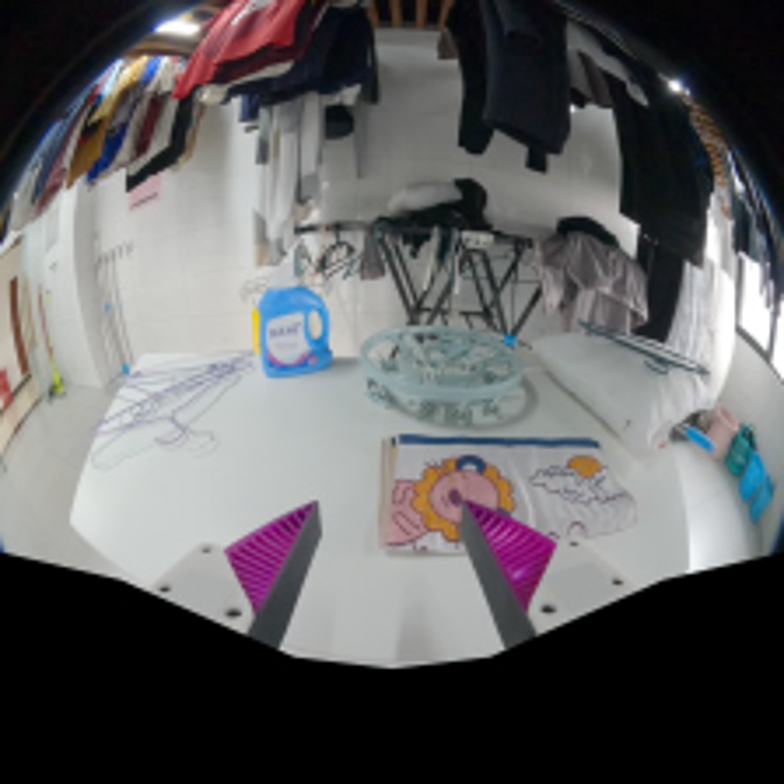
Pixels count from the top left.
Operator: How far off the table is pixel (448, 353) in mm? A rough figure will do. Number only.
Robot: 49
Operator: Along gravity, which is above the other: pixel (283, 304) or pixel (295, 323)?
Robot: pixel (283, 304)
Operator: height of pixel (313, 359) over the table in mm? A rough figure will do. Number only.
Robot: 25
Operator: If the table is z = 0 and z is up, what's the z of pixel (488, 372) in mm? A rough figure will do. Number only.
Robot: 32
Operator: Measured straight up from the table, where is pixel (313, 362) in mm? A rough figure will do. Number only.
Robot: 19
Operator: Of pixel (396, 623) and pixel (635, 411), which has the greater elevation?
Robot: pixel (635, 411)
